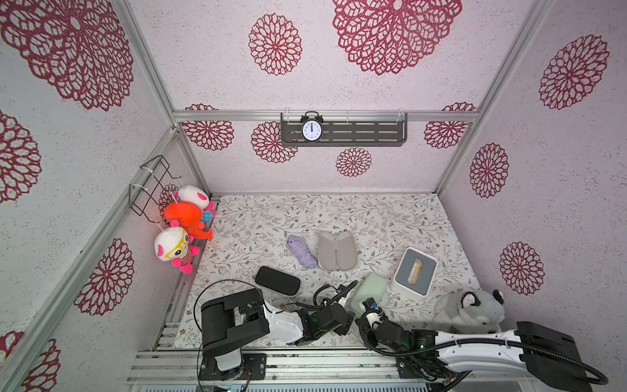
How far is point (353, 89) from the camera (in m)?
0.891
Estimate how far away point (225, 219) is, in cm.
114.0
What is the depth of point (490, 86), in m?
0.874
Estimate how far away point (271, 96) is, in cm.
90.9
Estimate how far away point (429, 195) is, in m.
1.252
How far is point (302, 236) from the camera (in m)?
1.077
